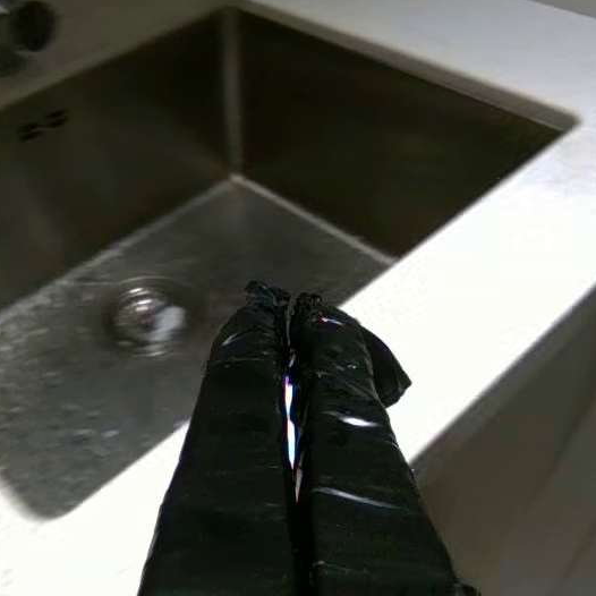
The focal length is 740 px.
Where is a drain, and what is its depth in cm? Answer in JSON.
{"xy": [151, 311], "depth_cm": 76.6}
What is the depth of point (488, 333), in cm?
41.2
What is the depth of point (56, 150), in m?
0.718
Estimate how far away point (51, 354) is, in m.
0.729
